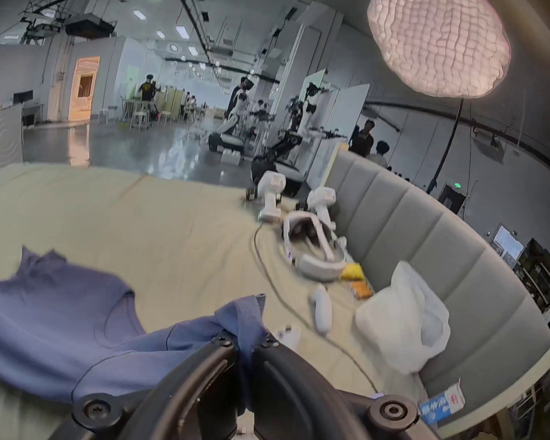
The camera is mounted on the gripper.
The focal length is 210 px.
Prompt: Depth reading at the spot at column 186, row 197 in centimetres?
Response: 74.9 cm

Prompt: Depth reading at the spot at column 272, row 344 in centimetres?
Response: 8.2 cm

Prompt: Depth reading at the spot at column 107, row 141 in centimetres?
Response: 286.0 cm

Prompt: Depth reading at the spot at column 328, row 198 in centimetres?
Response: 84.4 cm

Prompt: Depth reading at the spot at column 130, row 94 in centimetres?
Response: 456.2 cm

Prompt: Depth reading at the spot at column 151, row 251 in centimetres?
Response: 44.4 cm

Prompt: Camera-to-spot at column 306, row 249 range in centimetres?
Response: 66.8 cm

